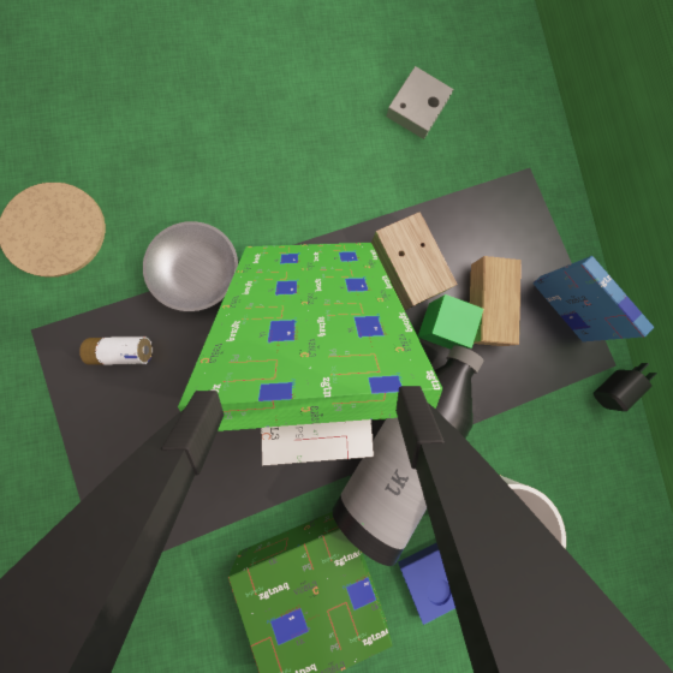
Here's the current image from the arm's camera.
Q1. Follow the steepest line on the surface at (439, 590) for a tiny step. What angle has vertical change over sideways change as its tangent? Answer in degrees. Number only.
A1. 0

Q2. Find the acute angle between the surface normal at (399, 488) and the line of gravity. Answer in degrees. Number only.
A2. 12

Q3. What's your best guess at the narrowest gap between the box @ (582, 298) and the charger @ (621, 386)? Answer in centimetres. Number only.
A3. 4.6

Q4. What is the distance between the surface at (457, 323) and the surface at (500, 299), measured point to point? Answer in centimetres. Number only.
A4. 6.0

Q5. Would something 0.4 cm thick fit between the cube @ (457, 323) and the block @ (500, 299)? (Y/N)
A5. Y

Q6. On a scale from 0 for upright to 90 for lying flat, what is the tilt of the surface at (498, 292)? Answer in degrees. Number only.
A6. 90

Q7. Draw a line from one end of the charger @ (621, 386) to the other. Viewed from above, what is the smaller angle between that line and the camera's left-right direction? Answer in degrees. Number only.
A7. 39

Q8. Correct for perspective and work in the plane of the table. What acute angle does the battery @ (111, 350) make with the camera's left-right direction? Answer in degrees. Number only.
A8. 2

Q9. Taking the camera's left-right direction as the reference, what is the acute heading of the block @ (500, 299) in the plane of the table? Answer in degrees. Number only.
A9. 85

